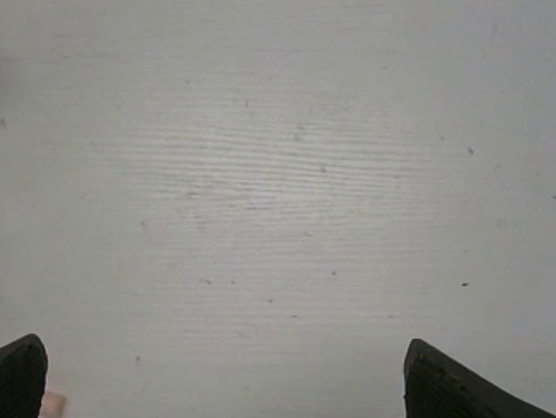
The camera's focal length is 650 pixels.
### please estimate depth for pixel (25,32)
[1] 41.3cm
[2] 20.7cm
1

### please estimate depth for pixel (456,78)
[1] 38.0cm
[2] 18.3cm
1

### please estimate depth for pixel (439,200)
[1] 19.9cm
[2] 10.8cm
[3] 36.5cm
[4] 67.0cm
3

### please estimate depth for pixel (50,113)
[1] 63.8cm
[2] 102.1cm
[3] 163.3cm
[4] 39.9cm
4

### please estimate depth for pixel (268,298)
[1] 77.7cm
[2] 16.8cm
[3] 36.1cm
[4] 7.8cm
3

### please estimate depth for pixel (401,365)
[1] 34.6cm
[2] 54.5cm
1

